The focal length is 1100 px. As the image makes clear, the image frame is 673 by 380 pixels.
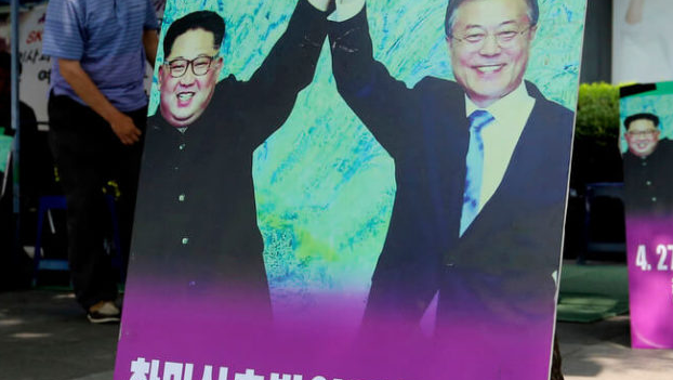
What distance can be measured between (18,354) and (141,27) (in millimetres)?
1959

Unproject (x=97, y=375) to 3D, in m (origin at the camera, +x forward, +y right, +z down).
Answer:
(4.75, -1.03, 0.80)

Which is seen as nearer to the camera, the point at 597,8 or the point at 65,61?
the point at 65,61

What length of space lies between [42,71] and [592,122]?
6622mm

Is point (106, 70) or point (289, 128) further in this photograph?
point (106, 70)

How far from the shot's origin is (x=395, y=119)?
6.88 ft

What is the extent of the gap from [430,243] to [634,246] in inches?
140

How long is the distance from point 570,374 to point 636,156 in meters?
1.29

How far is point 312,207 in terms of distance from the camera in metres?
2.15

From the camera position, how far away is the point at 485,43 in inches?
79.3

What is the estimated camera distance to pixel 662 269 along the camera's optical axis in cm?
531

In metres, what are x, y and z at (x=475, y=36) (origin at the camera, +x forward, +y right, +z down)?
(2.02, 0.26, -0.28)

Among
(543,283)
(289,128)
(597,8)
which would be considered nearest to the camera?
(543,283)

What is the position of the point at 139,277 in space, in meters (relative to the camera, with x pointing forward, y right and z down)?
(2.30, -0.41, 0.18)

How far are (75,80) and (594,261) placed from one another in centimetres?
543

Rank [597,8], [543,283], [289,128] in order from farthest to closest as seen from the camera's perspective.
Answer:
[597,8] → [289,128] → [543,283]

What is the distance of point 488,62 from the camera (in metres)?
2.01

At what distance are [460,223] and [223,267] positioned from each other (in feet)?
1.69

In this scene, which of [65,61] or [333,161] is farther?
[65,61]

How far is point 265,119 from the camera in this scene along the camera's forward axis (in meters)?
2.24

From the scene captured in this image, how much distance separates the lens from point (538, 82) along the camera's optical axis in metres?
1.98

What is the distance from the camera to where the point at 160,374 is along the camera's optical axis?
2198 mm

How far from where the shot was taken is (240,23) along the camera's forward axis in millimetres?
2306
